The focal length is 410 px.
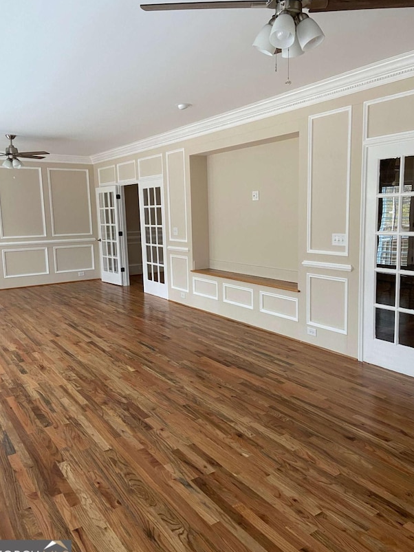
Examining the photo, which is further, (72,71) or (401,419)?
(72,71)

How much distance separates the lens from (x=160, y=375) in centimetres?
378

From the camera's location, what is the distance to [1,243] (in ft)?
27.2

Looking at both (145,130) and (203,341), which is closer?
(203,341)

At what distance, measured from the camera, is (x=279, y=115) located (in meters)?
4.62

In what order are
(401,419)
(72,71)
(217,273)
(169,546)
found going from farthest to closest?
1. (217,273)
2. (72,71)
3. (401,419)
4. (169,546)

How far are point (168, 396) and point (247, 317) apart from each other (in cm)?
225

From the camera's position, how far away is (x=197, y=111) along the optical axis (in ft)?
16.7

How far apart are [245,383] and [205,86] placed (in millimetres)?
2882

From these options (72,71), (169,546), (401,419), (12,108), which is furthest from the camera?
(12,108)

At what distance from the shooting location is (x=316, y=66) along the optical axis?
3.59m

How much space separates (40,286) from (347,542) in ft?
26.3

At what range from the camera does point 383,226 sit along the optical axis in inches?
146

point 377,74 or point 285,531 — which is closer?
point 285,531

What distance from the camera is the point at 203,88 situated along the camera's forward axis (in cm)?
416

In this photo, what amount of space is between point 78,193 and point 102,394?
658 centimetres

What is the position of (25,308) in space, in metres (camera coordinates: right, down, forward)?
(-2.95, 0.52, 6.67)

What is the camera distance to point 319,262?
14.2 feet

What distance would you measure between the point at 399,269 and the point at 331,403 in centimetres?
134

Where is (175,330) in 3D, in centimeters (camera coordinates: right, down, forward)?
(-40, 69, 518)

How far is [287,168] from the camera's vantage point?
197 inches

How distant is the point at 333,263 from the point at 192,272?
2.66 meters

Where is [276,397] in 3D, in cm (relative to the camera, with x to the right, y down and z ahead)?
(55, 97, 329)
